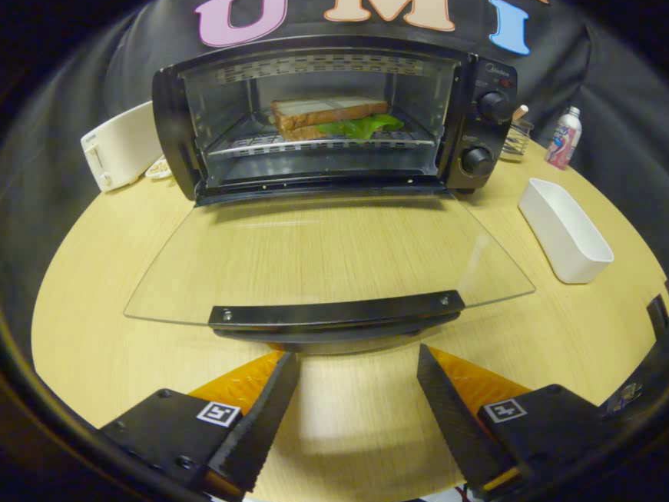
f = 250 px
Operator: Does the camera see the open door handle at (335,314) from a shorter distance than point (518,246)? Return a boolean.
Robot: True
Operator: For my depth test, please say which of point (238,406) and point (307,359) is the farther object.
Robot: Point (307,359)
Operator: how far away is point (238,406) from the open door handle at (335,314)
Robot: Approximately 2.8 inches
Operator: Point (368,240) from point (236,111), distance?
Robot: Approximately 10.8 inches
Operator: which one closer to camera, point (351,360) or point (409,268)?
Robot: Point (351,360)
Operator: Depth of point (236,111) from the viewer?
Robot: Approximately 10.9 inches
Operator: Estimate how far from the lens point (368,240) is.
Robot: Approximately 8.7 inches
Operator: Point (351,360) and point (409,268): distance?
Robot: Approximately 3.8 inches
